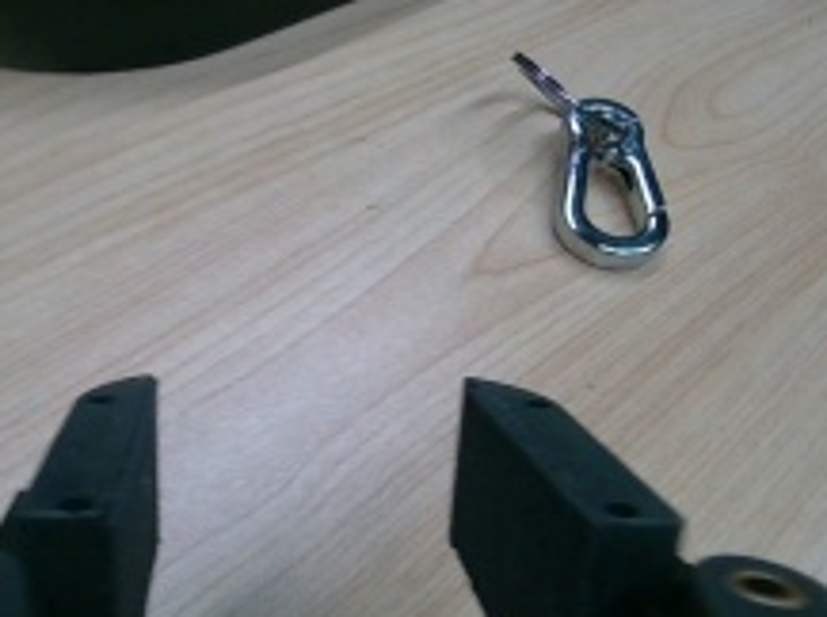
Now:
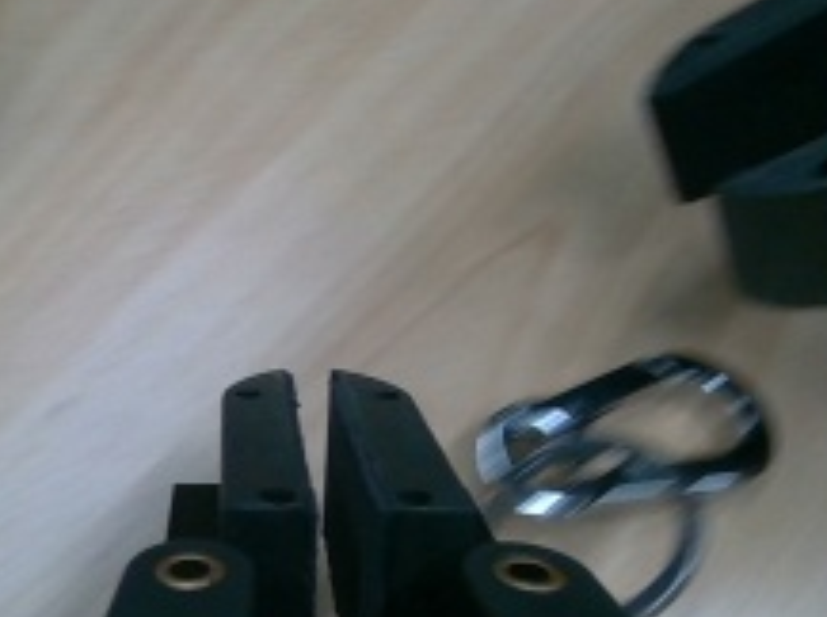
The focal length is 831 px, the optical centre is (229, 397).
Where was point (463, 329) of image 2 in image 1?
out of view
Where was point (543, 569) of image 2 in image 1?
on the gripper
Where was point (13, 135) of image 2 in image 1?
out of view
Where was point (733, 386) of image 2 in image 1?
out of view
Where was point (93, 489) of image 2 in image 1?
[737, 3]
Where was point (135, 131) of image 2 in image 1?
out of view
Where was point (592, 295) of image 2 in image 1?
out of view
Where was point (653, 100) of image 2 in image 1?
moved
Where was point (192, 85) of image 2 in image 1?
out of view
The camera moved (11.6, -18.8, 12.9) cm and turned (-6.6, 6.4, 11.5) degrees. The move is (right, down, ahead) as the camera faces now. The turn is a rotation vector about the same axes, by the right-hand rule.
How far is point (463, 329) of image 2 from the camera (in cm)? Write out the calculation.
Match in image 1: out of view, so can't triangulate
Depth ~ 13.6 cm
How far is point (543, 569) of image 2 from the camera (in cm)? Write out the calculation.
Match in image 1: it moves with the camera, so can't triangulate
Depth ~ 6.6 cm
